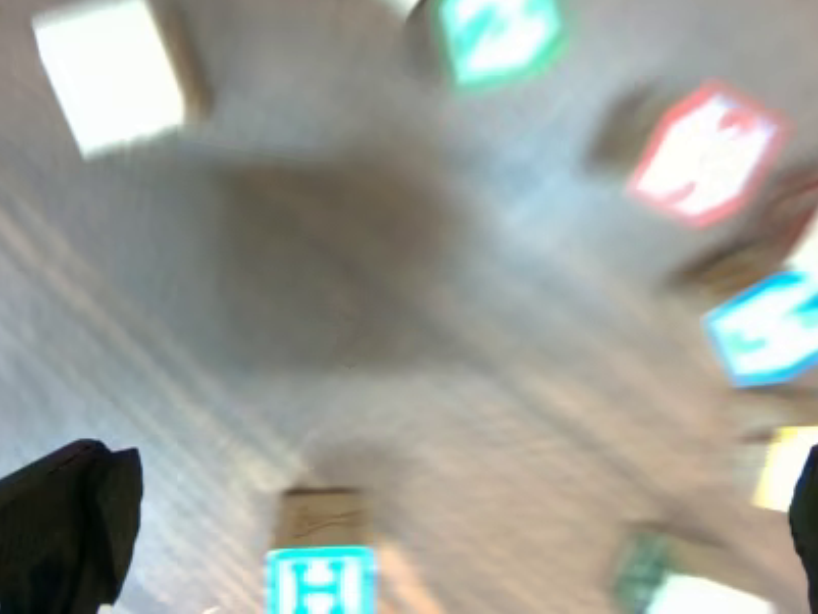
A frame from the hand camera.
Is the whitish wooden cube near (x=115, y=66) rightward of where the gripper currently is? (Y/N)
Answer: N
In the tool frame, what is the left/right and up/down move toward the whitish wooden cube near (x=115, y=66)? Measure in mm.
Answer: left by 84, up by 39
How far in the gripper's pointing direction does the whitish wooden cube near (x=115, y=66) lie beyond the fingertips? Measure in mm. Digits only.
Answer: 104
